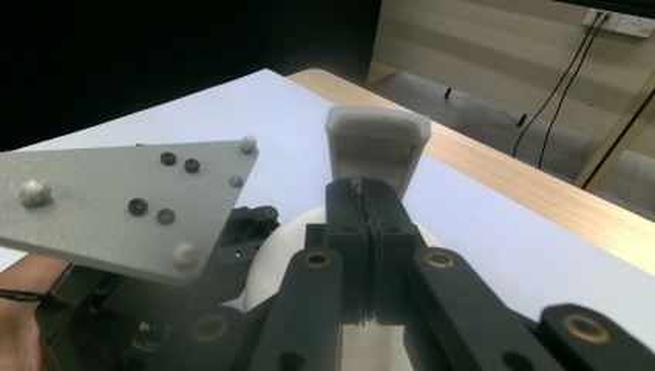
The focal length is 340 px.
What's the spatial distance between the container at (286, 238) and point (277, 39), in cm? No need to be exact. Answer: 91 centimeters
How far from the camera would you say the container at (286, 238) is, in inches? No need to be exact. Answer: 5 inches
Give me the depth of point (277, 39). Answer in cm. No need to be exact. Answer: 92 centimeters
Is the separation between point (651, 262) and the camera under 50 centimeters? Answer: Yes
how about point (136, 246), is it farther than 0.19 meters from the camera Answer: No
